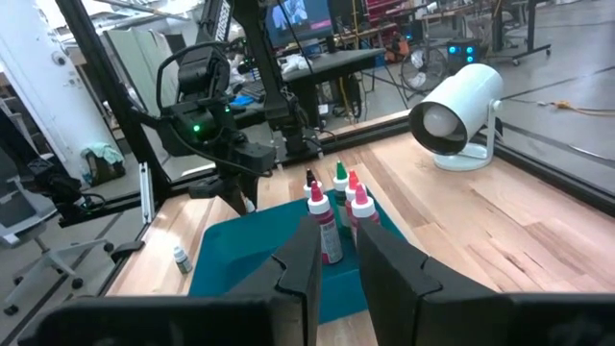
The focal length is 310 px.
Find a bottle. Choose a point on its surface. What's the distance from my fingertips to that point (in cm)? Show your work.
Where the fingertips would meet: at (338, 227), depth ≈ 10.9 cm
Bottle: at (319, 205), depth ≈ 39.8 cm
Forward = object depth - fingertip depth = 39.8 - 10.9 = 28.9 cm
Right of the fingertips ≈ 0.4 cm
Down from the fingertips ≈ 2.1 cm
Straight-line distance = √(forward² + right² + down²) = √(28.9² + 0.4² + 2.1²) = 29.0 cm
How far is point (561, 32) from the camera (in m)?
4.44
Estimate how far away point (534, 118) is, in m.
2.69
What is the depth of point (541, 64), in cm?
380.2
